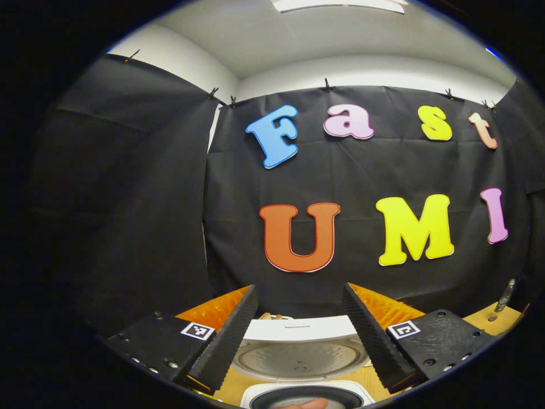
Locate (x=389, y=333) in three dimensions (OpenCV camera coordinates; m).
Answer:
(0.052, 0.072, 0.051)

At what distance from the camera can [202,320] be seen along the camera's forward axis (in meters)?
0.082

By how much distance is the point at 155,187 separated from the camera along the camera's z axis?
56.2 cm

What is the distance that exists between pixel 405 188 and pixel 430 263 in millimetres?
342

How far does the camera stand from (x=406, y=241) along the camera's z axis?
497mm

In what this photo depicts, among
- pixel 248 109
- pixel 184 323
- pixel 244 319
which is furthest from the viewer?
pixel 248 109

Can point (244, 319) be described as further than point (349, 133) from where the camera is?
No

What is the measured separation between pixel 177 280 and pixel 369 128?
1.016 metres

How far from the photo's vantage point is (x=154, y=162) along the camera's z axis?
563 mm

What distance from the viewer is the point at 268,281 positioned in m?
0.618

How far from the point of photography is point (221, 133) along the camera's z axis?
0.833 m

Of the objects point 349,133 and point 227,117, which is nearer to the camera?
point 349,133

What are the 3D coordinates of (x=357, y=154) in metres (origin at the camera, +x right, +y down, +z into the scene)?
(0.323, -0.225, 0.620)

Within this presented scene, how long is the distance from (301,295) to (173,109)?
3.310 ft

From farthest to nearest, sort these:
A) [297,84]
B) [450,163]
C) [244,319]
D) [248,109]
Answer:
[297,84] → [248,109] → [450,163] → [244,319]

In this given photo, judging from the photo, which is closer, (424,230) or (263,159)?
(424,230)

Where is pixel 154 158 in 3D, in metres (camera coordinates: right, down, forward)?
(-0.459, -0.195, 0.560)

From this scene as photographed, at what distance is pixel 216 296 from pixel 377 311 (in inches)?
29.62

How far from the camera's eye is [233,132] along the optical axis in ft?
2.690

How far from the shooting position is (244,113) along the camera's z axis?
2.734 feet

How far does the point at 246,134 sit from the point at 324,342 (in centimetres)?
87.5

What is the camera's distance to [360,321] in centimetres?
8.2

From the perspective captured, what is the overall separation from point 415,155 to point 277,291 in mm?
805
